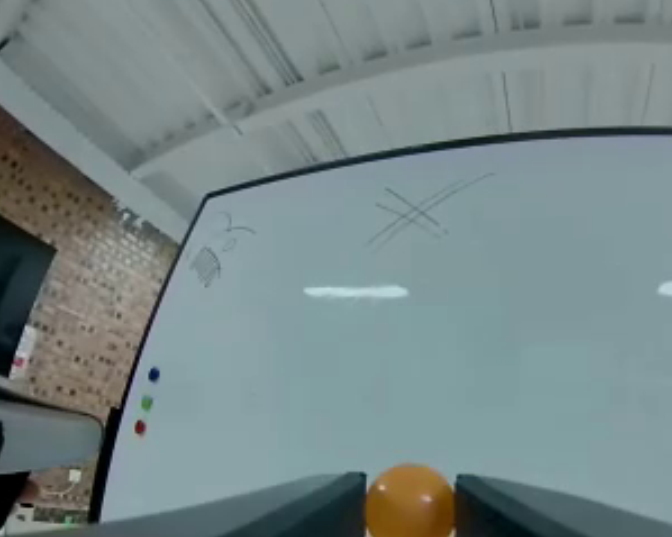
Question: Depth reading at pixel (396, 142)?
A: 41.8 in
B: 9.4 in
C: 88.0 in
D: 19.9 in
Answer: C

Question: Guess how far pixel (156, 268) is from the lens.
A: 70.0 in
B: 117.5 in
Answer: B

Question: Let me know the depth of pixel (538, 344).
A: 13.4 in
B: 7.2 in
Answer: A

